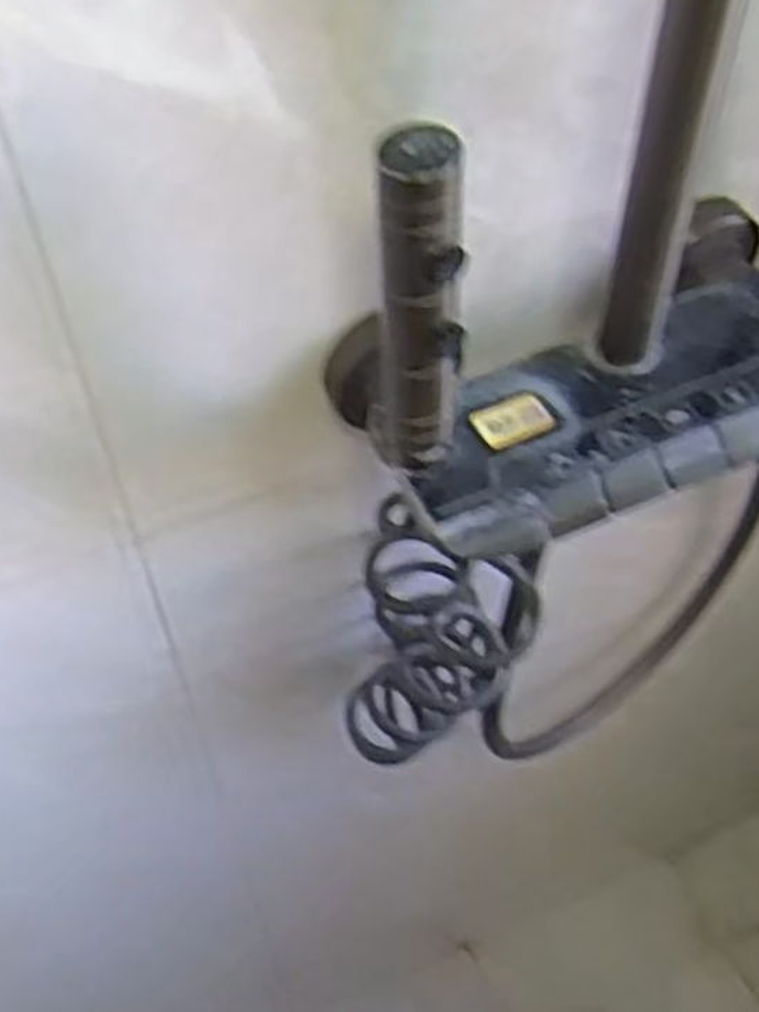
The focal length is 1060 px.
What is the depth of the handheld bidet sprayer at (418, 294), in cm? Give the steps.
Endpoints: (418, 121), (416, 468)
Actual size: about 11.7 cm
Size in the image = sqrt((418 - 416)^2 + (468 - 121)^2) = 347 px
Depth = focal length * actual size / size in the image = 1060 * 11.7 / 347 = 35.7 cm
